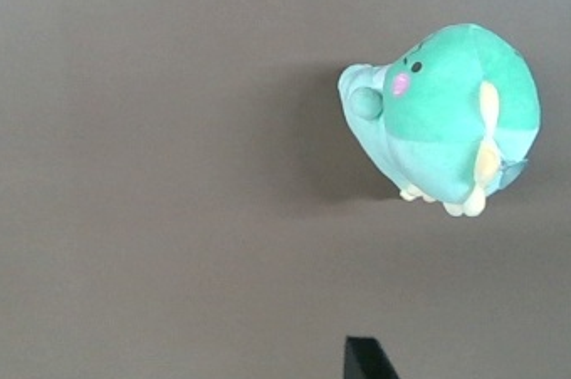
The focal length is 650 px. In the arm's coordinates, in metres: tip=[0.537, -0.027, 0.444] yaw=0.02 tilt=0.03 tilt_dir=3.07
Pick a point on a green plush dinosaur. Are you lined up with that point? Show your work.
Green plush dinosaur: at (445, 118)
Spot straight below the gripper: (199, 125)
Offset right in the picture ~ 0.168 m
Offset up in the picture ~ 0.026 m
Picture right, in the arm's axes = (cos(yaw), sin(yaw)) = (cos(0.02), sin(0.02)) = (1.000, 0.020)
Picture up, in the arm's axes = (-sin(yaw), cos(yaw)) = (-0.020, 1.000)
Move = offset right * picture right + offset up * picture up = 0.168 * (1.000, 0.020) + 0.026 * (-0.020, 1.000) = (0.167, 0.029) m
New position = tip + move = (0.537, -0.027) + (0.167, 0.029) = (0.704, 0.002) m
Distance to move = sqrt(0.167**2 + 0.029**2) = 0.169 m
Lined up (within 0.02 m)? 0.169 >= 0.02, so no
